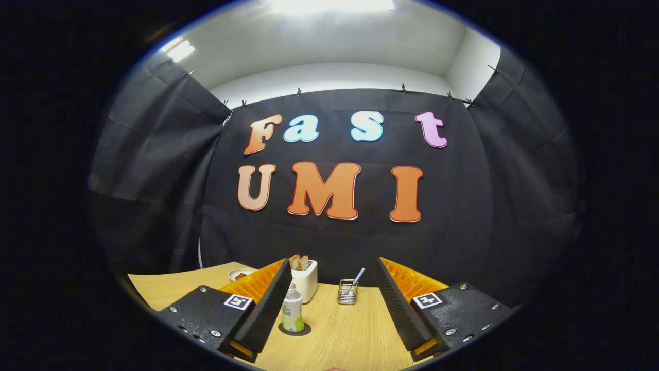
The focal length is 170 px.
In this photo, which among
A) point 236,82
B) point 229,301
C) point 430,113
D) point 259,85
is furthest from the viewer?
point 236,82

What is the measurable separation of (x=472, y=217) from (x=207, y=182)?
173.1cm

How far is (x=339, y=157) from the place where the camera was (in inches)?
31.82

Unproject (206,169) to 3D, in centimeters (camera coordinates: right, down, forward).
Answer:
(-102.4, -20.4, 106.0)

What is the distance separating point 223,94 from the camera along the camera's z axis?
1684 mm

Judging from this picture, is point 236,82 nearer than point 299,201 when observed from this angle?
No

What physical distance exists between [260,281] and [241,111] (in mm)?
1704

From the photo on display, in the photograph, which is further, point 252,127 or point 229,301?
point 252,127

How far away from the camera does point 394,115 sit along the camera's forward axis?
2.730 feet

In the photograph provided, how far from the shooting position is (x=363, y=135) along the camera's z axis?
819mm

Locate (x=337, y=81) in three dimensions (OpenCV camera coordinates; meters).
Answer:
(0.033, -1.211, 1.290)

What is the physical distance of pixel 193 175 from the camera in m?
0.944

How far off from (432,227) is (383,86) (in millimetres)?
1414

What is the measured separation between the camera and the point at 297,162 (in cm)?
85.4

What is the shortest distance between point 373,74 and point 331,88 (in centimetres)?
61.2

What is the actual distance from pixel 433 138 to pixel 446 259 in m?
0.701

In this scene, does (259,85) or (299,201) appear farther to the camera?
(259,85)

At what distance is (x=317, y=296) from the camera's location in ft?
1.631

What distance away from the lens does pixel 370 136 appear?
0.809 meters

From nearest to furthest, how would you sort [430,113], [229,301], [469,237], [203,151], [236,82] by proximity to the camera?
[229,301]
[469,237]
[430,113]
[203,151]
[236,82]

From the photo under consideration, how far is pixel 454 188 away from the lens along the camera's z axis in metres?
0.658

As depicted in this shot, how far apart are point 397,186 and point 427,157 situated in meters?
0.242

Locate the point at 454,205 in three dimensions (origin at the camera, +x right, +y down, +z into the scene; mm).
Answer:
(559, 71, 639)
